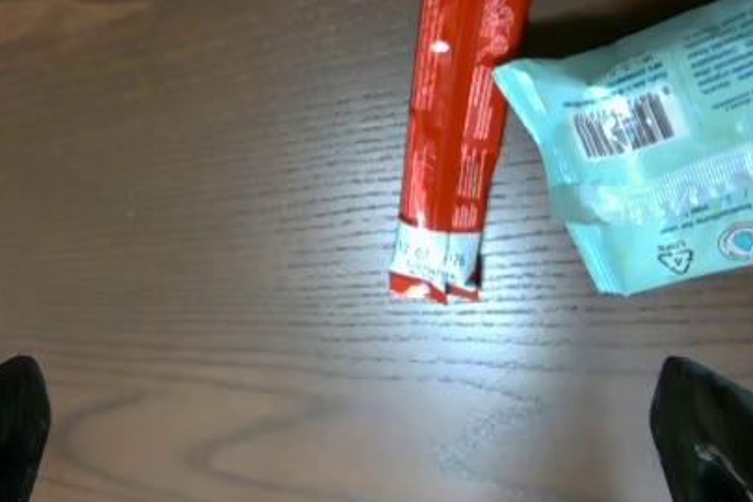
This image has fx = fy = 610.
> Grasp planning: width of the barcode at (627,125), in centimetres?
1.5 centimetres
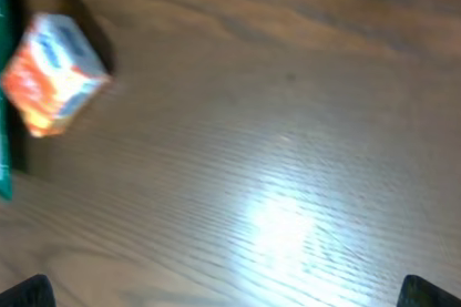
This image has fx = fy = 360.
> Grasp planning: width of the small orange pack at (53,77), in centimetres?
7.1 centimetres
